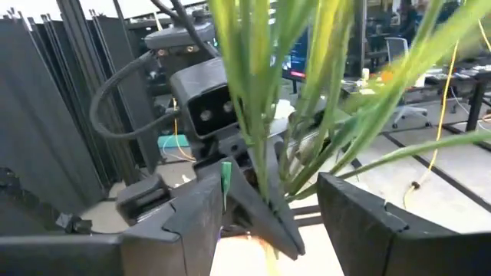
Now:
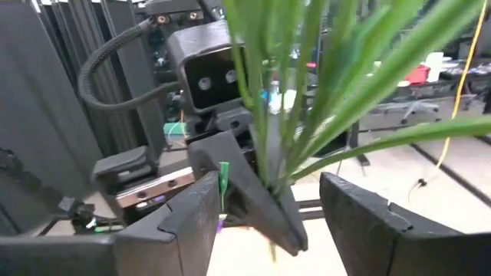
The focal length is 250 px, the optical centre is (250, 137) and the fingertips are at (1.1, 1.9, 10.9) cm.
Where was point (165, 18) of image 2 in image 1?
[164, 51]
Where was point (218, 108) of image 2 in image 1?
[218, 134]
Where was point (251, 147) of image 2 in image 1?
[249, 166]
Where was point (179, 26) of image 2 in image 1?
[177, 56]
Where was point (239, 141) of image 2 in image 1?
[239, 162]
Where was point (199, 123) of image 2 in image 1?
[203, 148]
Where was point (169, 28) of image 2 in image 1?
[168, 59]
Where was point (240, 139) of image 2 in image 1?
[239, 160]
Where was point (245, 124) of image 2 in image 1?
[243, 147]
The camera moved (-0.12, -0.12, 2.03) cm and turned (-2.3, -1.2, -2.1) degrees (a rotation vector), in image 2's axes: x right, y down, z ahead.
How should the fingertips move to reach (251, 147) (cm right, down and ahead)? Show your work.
In image 1: (249, 166)
Lens distortion: small
Corrected for the turn = (249, 166) rotated by (2.3, 1.2, 2.1) degrees = (253, 156)
Disparity in y = 156 − 147 = 9 px, too small to triangulate
Estimated depth ≈ 17.2 cm
Right of the camera = (x − centre x) × depth ÷ focal length = (251 − 250) × 17.2 ÷ 250 = 0.1 cm
Down from the camera = (y − centre y) × depth ÷ focal length = (147 − 137) × 17.2 ÷ 250 = 0.7 cm
Offset = (right, down, depth) − fingertips = (0.1, 0.7, 17.2) − (1.1, 1.9, 10.9) = (-1.0, -1.2, 6.3) cm
Between the fingers? no
